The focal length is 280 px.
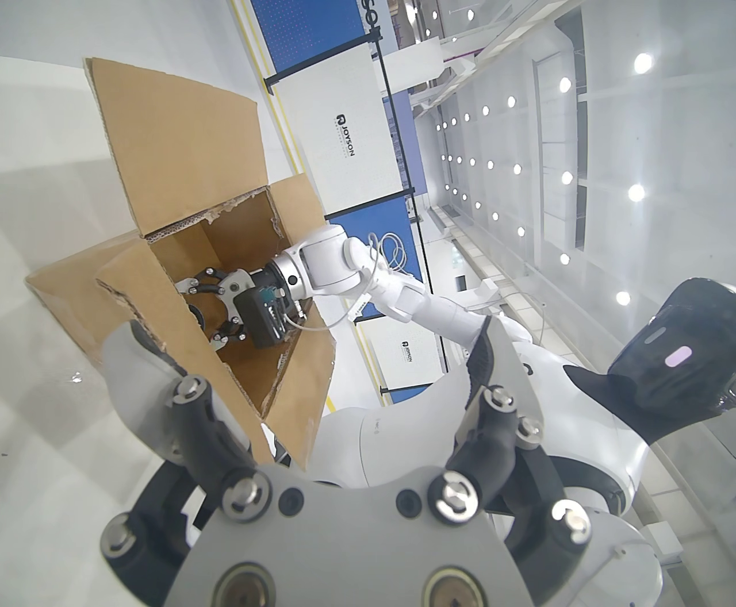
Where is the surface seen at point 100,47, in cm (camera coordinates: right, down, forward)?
(-99.6, -103.5, 94.2)

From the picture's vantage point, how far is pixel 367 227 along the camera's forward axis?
10.628 ft

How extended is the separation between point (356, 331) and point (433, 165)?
5524 millimetres

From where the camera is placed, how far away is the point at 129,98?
0.19m

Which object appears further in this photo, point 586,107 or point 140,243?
point 586,107

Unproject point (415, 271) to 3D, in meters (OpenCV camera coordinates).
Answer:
(0.783, -0.463, 3.390)

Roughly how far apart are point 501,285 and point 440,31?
202.01 inches

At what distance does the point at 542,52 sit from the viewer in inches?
164.40

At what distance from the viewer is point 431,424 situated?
0.52m

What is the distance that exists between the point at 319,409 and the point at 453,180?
7972 mm

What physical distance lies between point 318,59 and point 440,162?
17.944 ft

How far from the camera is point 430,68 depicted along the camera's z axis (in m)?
4.04

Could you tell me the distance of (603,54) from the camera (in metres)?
3.34

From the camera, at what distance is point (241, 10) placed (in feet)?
7.47

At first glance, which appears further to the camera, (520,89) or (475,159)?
(475,159)

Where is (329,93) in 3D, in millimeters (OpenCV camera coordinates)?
(-211, -2061, 2564)

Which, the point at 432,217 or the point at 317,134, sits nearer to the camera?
the point at 317,134

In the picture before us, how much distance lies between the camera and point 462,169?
6.92 meters

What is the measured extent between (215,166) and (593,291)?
6.27 meters

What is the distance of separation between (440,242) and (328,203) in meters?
4.33

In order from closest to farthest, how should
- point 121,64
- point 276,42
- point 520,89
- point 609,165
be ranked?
point 121,64, point 276,42, point 609,165, point 520,89

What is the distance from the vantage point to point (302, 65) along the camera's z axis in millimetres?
2469

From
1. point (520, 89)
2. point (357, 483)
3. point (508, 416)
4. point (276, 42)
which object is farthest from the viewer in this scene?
point (520, 89)
